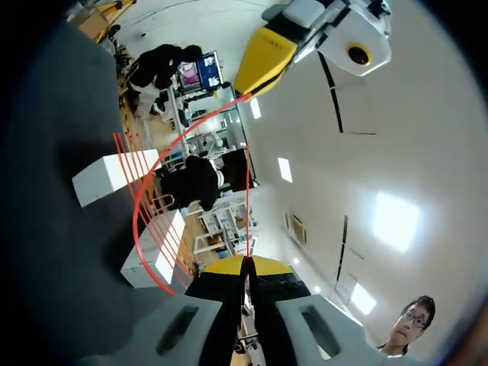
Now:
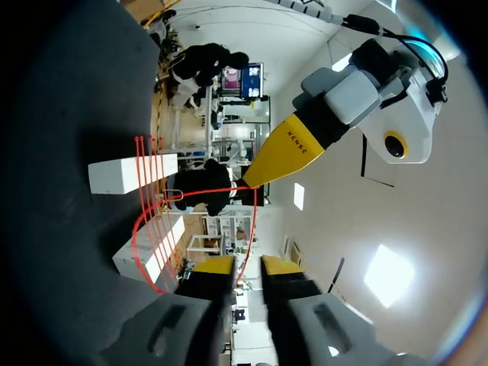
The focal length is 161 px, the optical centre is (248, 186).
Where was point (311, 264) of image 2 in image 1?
[317, 229]
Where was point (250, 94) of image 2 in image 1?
[211, 84]
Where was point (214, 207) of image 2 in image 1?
[207, 198]
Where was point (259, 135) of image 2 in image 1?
[230, 123]
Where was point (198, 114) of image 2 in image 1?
[166, 119]
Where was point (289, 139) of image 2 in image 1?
[265, 42]
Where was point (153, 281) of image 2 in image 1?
[168, 282]
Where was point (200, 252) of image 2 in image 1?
[207, 252]
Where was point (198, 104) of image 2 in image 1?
[163, 109]
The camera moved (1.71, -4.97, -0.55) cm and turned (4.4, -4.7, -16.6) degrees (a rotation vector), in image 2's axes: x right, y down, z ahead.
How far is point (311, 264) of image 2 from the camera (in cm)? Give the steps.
Match in image 1: (317, 229)
Lens distortion: too large to triangulate
Depth by eye ≈ 303.9 cm
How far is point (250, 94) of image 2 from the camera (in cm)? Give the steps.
Match in image 1: (211, 84)
Lens distortion: too large to triangulate
Depth by eye ≈ 215.2 cm
